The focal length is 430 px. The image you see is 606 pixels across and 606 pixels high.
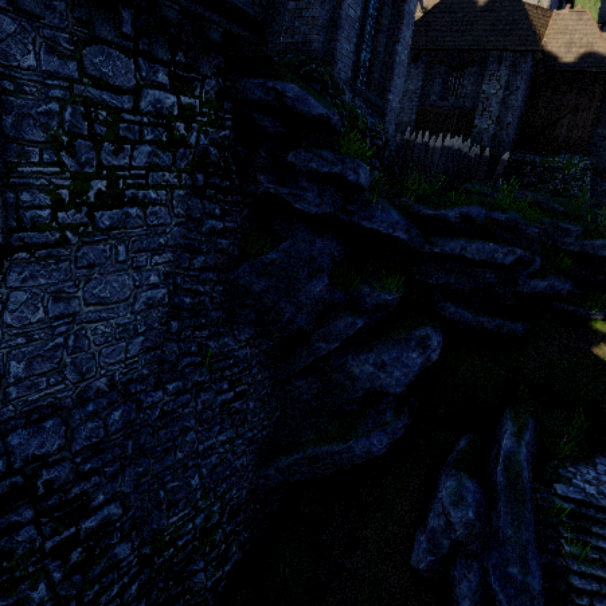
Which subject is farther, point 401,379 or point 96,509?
point 401,379

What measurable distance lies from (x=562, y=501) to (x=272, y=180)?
10.9m

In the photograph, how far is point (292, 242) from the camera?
1065cm

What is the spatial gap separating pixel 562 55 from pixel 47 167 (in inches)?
907

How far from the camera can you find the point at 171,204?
8380mm

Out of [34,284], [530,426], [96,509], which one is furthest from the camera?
[530,426]

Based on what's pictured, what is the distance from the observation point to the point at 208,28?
7590 millimetres

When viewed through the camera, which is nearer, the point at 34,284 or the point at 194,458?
the point at 34,284

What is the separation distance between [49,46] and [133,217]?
8.88ft

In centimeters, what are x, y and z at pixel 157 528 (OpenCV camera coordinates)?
(-314, 492, 968)

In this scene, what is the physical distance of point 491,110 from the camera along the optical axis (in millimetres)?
18966

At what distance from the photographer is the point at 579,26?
19870mm

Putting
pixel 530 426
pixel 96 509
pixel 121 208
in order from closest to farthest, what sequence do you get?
1. pixel 121 208
2. pixel 96 509
3. pixel 530 426

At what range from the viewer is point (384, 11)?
12982mm

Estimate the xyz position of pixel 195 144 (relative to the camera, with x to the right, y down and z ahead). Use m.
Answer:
(-2.07, -3.10, 8.44)

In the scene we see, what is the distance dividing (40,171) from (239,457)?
823 centimetres

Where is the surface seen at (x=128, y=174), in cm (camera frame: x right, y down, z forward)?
(-295, -221, 745)

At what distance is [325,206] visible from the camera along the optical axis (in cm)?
1049

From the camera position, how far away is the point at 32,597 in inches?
294

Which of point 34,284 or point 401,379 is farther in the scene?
point 401,379

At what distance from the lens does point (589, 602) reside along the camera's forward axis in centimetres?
939

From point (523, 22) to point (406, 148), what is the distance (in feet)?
28.8

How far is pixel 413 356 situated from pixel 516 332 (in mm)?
5079
